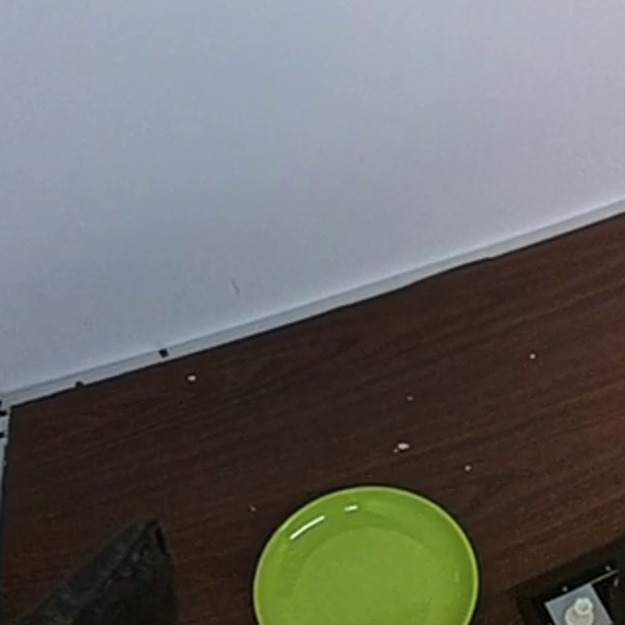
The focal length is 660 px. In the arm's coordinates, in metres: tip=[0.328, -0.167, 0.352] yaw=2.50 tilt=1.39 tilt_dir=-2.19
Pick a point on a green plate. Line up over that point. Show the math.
Green plate: pixel (368, 575)
Spot straight below the gripper: below the image
Offset right in the image ≈ -0.060 m
Offset up in the image ≈ 0.147 m
Image right, in the arm's axes = (cos(yaw), sin(yaw)) = (cos(2.50), sin(2.50)) = (-0.801, 0.598)
Image up, in the arm's axes = (-sin(yaw), cos(yaw)) = (-0.598, -0.801)
Move = offset right × image right + offset up × image up = -0.060 × (-0.801, 0.598) + 0.147 × (-0.598, -0.801) = (-0.040, -0.154) m
New position = tip + move = (0.328, -0.167) + (-0.040, -0.154) = (0.288, -0.321) m
Distance to move = √((-0.040)² + (-0.154)²) = 0.159 m
Lined up before the move (within 0.02 m)? 0.159 ≥ 0.02, so no
